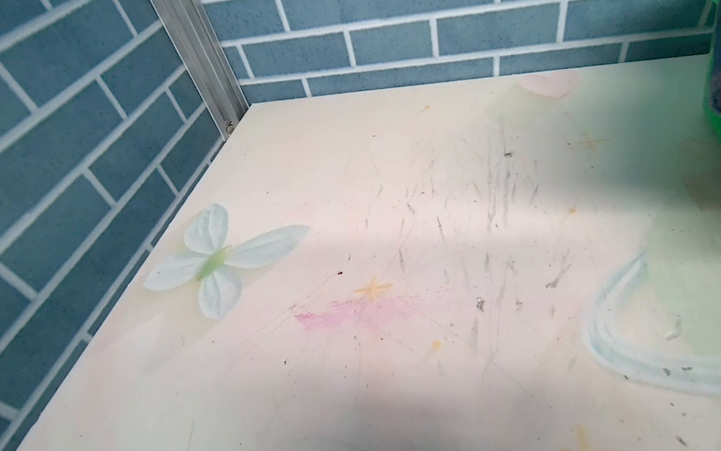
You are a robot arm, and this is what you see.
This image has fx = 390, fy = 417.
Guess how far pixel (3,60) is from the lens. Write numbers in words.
Thirty centimetres
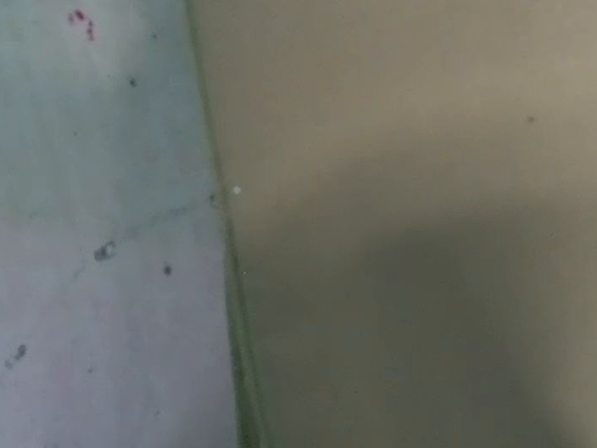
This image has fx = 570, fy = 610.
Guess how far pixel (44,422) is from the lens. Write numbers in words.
Ten centimetres
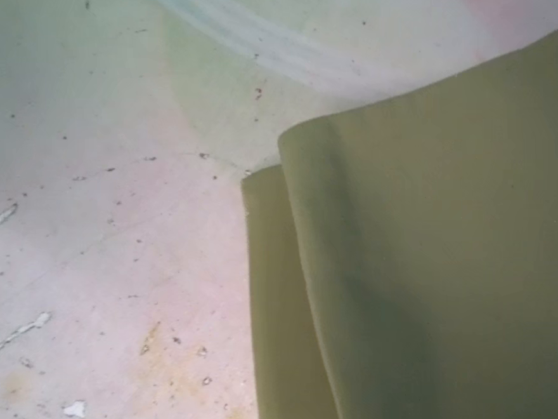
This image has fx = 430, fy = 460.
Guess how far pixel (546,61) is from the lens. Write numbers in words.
Eighteen centimetres
